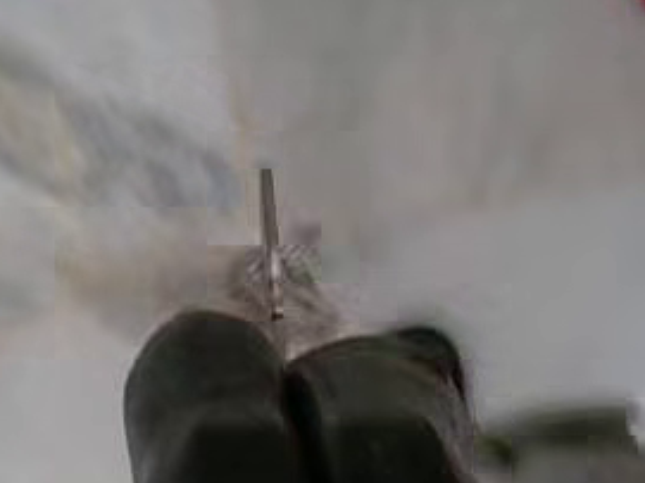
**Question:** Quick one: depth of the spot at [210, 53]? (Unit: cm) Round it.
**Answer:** 67 cm

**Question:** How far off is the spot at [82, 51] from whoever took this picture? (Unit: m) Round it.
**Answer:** 0.67 m

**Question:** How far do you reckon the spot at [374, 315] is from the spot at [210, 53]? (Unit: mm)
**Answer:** 212 mm

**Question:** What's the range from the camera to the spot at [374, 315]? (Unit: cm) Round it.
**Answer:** 66 cm

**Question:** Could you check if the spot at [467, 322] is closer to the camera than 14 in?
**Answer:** no

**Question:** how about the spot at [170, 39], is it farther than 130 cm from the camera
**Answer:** no

